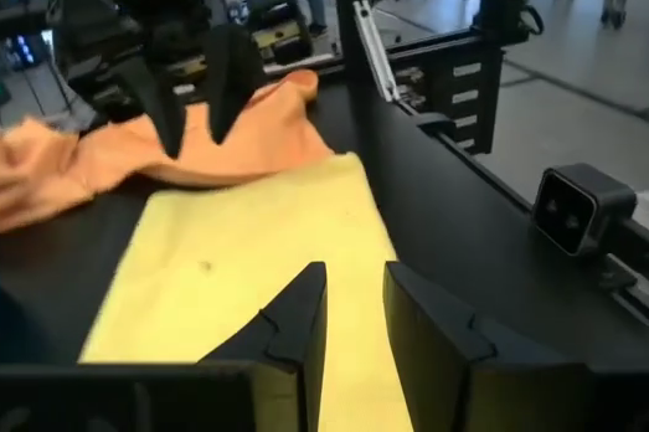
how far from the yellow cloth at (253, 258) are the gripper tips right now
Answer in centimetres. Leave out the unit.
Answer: 20.6
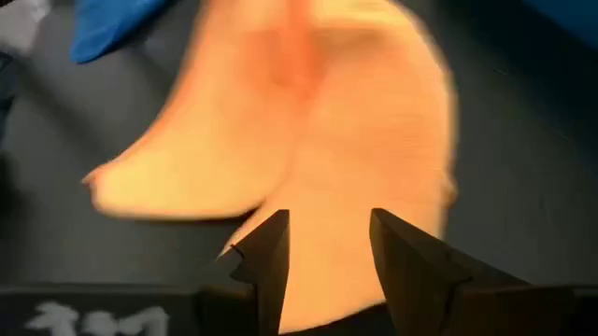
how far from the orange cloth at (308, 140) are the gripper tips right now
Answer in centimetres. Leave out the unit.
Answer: 10.9
